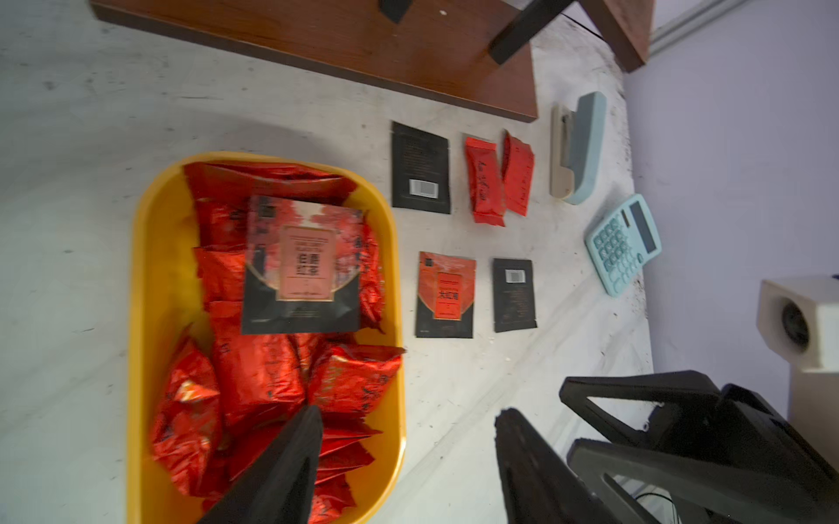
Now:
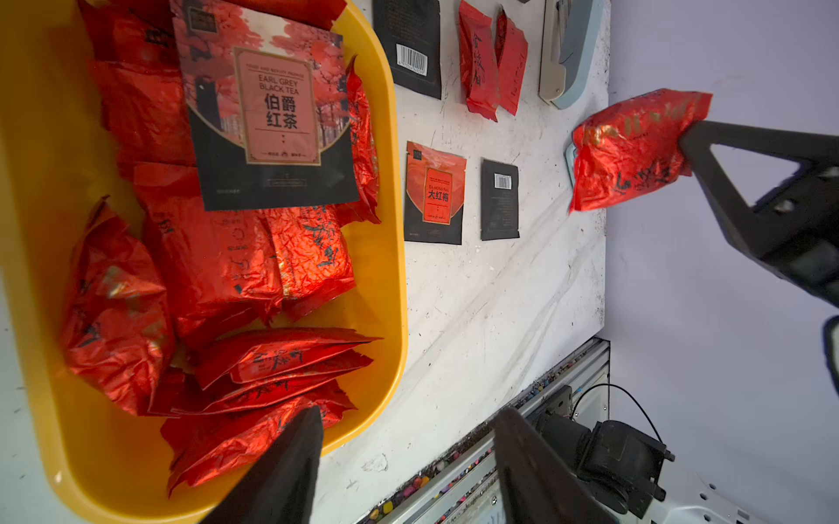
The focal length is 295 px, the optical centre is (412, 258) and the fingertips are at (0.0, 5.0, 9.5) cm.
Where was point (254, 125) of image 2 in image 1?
[287, 274]
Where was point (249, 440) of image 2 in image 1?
out of view
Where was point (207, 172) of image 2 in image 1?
[248, 307]
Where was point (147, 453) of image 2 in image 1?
out of view
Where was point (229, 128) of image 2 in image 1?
[270, 276]
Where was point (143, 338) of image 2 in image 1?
[199, 435]
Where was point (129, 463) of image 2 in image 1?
out of view
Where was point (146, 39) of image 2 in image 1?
[229, 217]
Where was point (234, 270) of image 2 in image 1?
[267, 379]
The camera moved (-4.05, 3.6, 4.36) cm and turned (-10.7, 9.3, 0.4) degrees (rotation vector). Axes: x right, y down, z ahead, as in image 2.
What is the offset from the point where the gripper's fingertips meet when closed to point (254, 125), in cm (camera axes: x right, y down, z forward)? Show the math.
In image 1: (287, 274)
Lens distortion: small, but non-square pixels can throw off triangulation
Estimated depth ~ 14.7 cm
Right of the camera ~ -7.9 cm
Down from the camera ~ -6.2 cm
From the fingertips = (right, down, depth) - fingertips = (-7.9, -6.2, 14.7) - (0.0, 5.0, 9.5) = (-7.9, -11.2, 5.2) cm
Is that point where the fingertips would close? no
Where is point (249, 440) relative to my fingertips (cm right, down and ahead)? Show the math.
In image 1: out of view, so can't triangulate
Estimated depth ~ 14.6 cm
Right of the camera ~ -8.1 cm
Down from the camera ~ 8.5 cm
From the fingertips = (right, down, depth) - fingertips = (-8.1, 8.5, 14.6) - (0.0, 5.0, 9.5) = (-8.1, 3.5, 5.1) cm
Is that point where the fingertips would close? no
